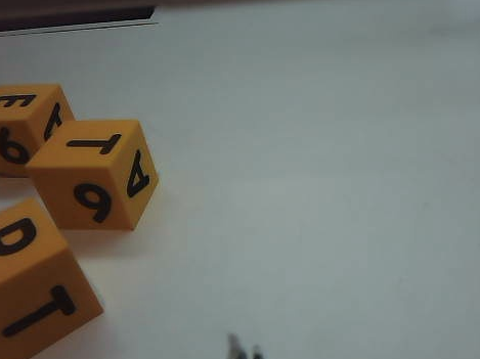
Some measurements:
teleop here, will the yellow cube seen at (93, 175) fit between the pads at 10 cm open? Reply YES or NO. YES
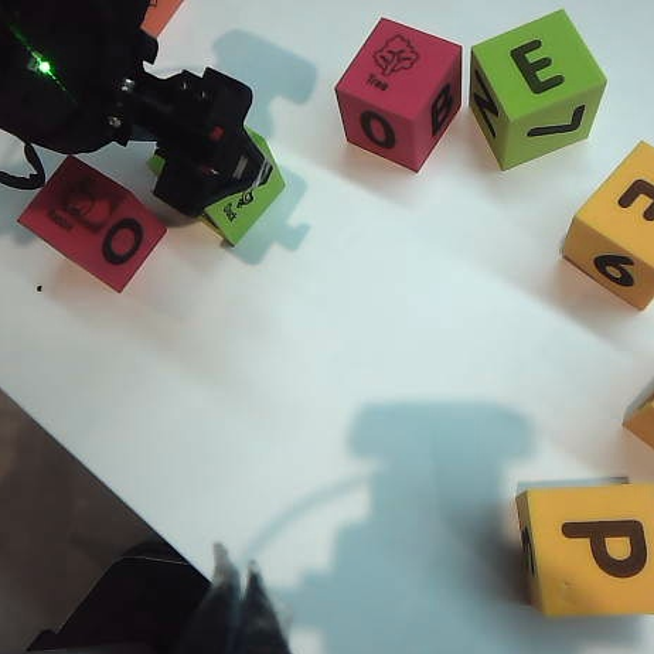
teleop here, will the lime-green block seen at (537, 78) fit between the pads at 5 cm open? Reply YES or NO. NO
